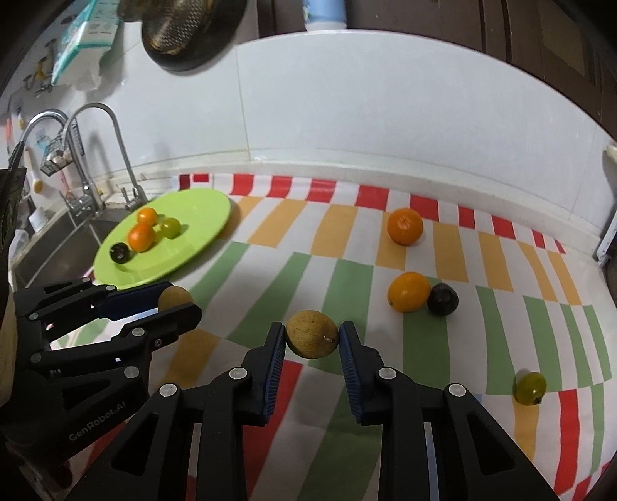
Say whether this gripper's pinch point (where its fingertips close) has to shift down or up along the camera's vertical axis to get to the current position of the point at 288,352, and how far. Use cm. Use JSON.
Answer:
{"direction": "down", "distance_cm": 2.8}

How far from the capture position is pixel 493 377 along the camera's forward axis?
5.18 inches

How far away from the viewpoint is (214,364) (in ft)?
0.519

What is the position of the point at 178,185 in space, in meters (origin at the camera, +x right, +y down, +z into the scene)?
(-0.265, -0.159, 0.400)

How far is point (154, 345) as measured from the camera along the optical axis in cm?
9.9

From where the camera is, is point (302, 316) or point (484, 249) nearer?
point (302, 316)

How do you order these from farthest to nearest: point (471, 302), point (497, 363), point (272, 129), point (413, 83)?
point (272, 129), point (413, 83), point (471, 302), point (497, 363)

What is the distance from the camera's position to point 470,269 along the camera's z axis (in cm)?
21.8

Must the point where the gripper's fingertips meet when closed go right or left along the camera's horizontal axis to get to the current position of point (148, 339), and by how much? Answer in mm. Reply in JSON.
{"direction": "left", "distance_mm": 83}

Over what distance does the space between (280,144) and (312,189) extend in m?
0.092

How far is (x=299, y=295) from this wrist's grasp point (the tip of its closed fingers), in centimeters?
7.8

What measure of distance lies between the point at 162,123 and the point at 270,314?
441 millimetres

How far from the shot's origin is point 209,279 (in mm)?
225

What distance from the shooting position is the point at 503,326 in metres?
0.163

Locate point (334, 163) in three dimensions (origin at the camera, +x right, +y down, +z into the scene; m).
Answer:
(0.032, -0.148, 0.324)

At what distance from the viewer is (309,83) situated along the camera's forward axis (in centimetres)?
25.3

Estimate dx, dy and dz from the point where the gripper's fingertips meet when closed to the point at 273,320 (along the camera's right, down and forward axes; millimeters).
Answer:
(-32, 8, 59)

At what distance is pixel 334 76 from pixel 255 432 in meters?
0.380

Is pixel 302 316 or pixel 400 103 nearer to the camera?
pixel 302 316

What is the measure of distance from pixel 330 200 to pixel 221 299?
0.661 ft

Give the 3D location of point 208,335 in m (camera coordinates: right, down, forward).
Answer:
(-0.086, 0.058, 0.177)

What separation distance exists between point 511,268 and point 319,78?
345 millimetres

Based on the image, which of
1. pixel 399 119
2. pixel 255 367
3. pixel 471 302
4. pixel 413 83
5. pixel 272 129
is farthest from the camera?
pixel 272 129

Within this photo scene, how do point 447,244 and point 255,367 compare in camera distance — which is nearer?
point 255,367

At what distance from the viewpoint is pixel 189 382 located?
146mm

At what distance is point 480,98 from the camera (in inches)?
7.56

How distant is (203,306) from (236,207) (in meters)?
0.178
